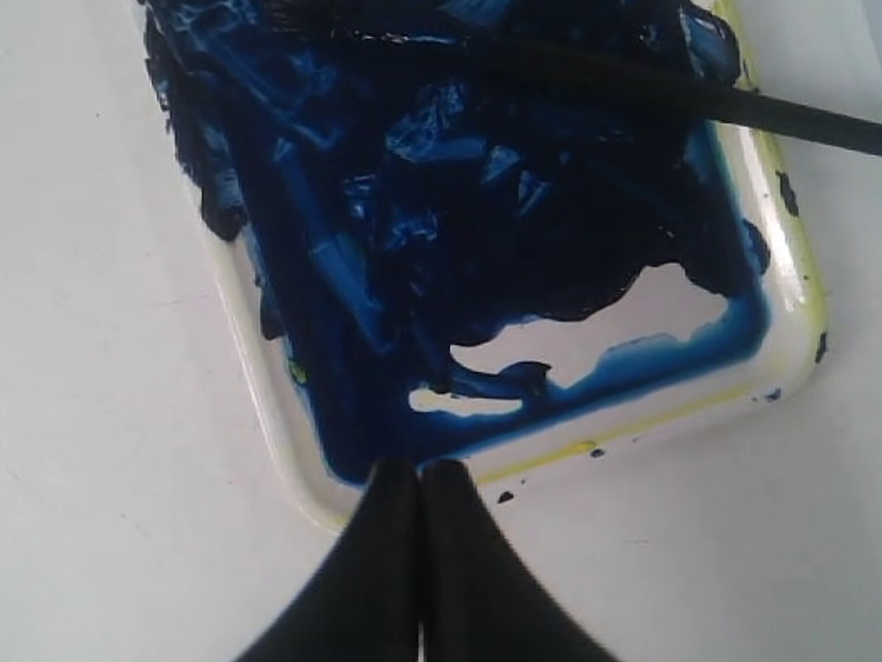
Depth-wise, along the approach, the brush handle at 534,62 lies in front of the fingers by 19 cm.
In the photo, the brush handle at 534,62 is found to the right of the gripper.
